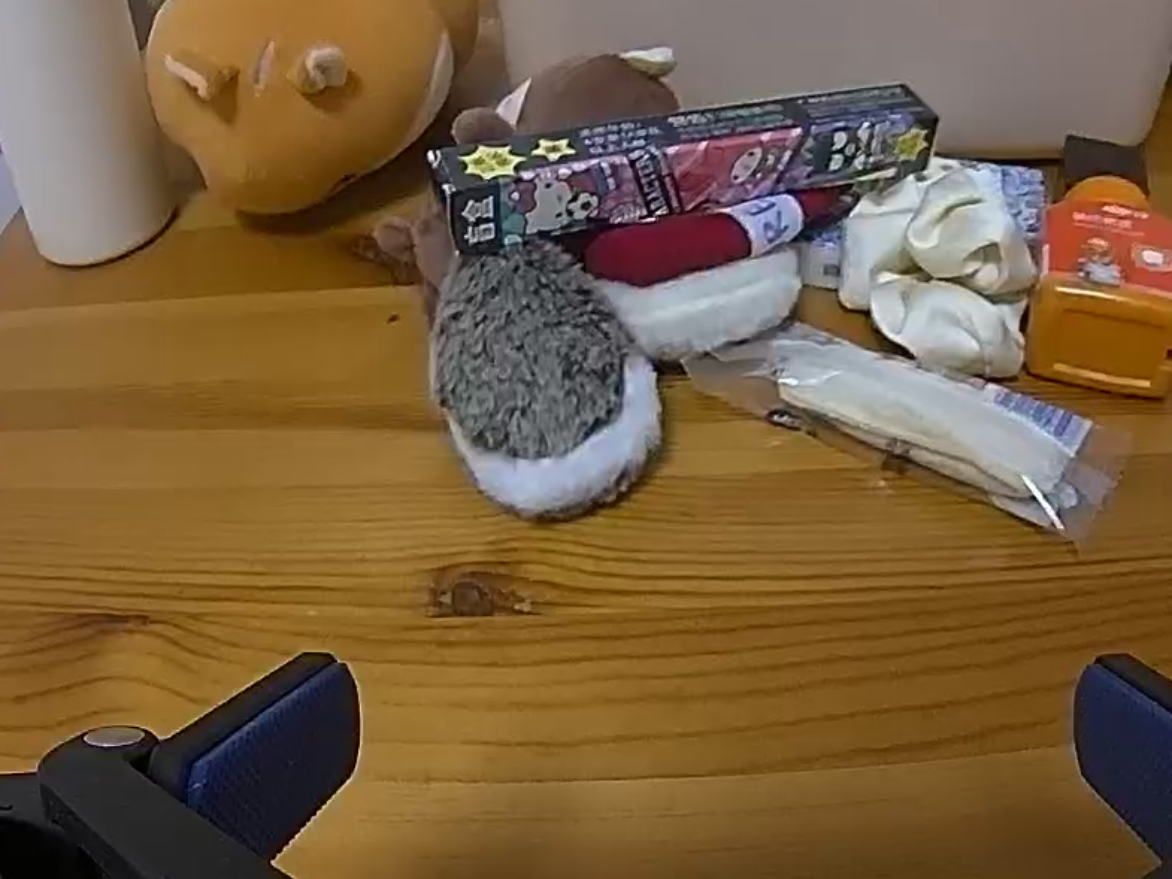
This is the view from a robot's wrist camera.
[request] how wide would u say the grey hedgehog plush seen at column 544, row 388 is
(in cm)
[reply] 5.4 cm
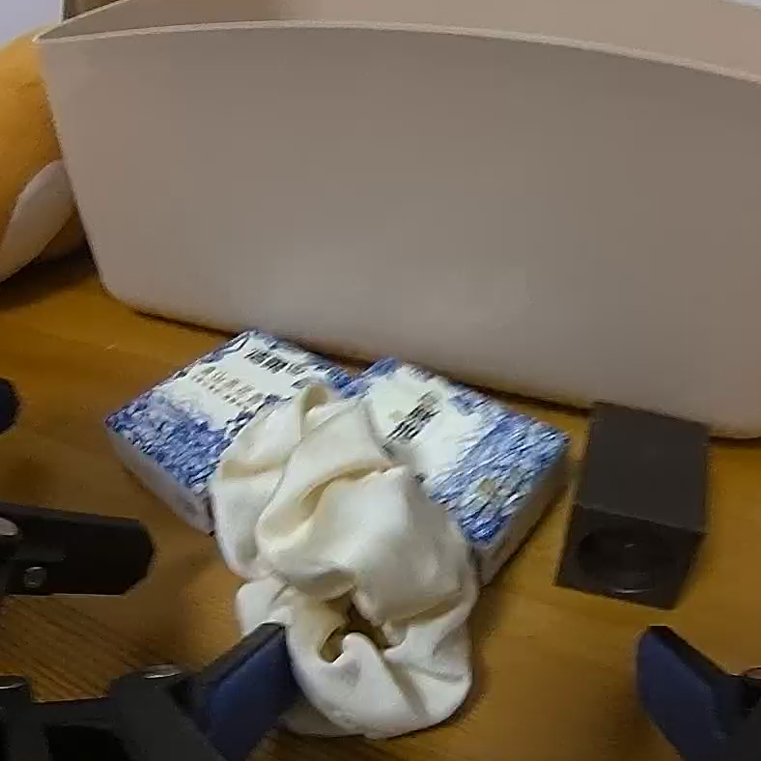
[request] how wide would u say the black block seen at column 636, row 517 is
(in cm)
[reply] 3.1 cm
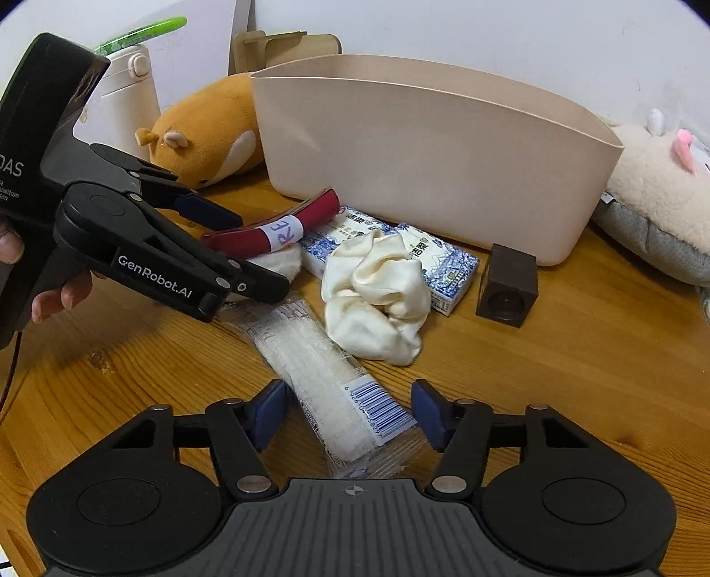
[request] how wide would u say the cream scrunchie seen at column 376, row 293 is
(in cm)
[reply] 6.1 cm
